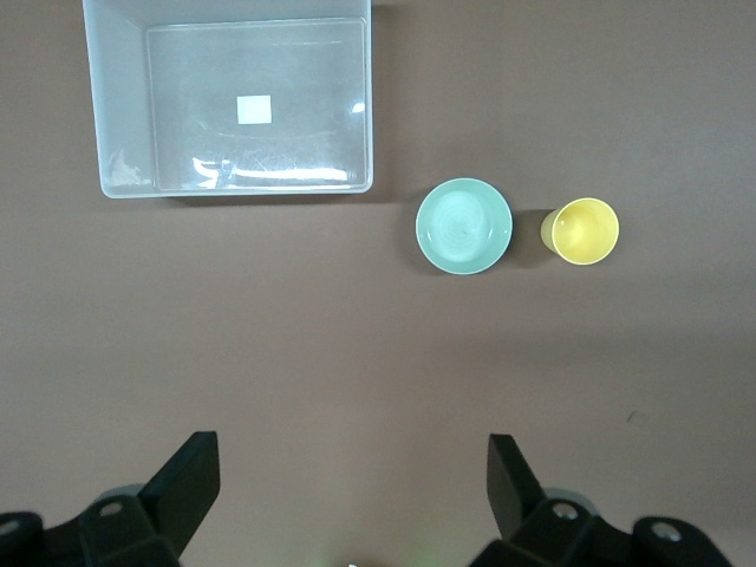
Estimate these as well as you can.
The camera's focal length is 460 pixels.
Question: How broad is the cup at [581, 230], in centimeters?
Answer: around 8.7 centimeters

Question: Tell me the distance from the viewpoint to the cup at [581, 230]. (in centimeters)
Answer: around 57.6 centimeters

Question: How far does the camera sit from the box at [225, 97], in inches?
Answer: around 23.9 inches

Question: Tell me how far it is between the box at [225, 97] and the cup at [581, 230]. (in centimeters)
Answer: around 49.7 centimeters

